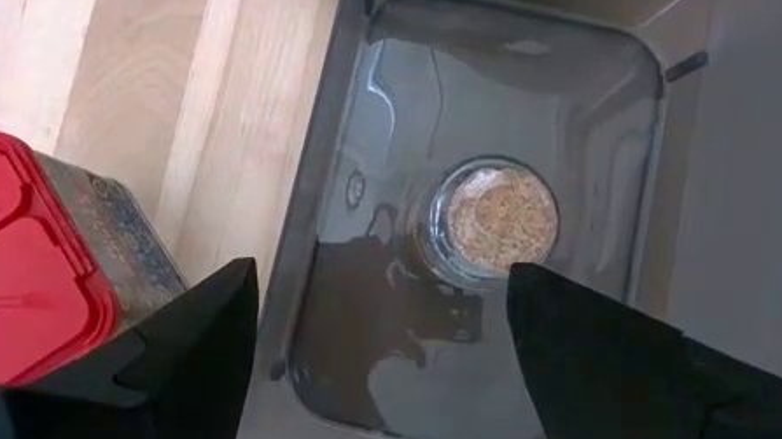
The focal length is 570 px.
- the red lid L/R: Left.
- tool tip to the small cork-topped jar at <485, 228> along axis: 0.05 m.
- TCP lateral offset to the small cork-topped jar at <485, 228>: 0.04 m to the right.
